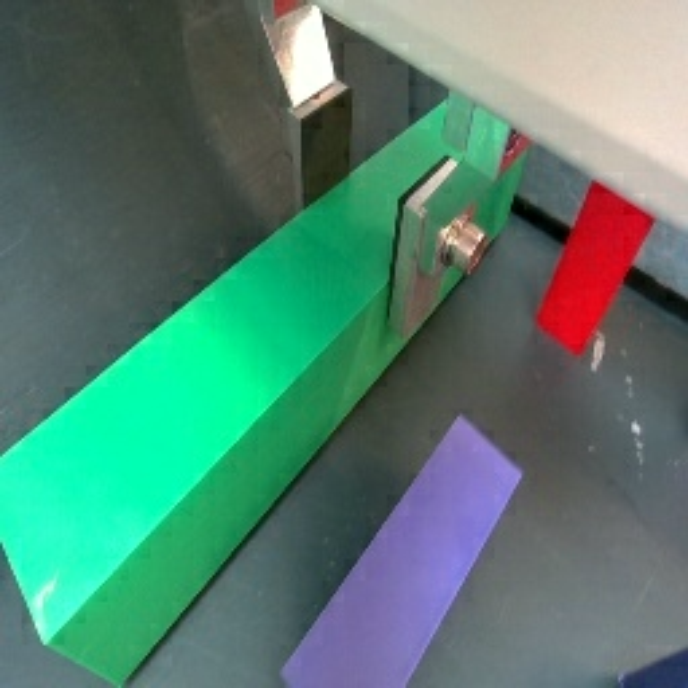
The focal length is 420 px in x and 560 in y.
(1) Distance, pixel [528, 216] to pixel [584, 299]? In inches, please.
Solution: About 2.6 inches.
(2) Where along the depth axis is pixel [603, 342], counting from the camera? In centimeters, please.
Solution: About 17.4 centimeters.
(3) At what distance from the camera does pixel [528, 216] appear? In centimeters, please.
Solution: About 21.1 centimeters.
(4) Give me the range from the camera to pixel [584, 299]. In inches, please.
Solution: About 6.2 inches.
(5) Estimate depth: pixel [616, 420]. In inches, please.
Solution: About 6.1 inches.
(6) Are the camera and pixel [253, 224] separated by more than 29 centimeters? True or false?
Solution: False.
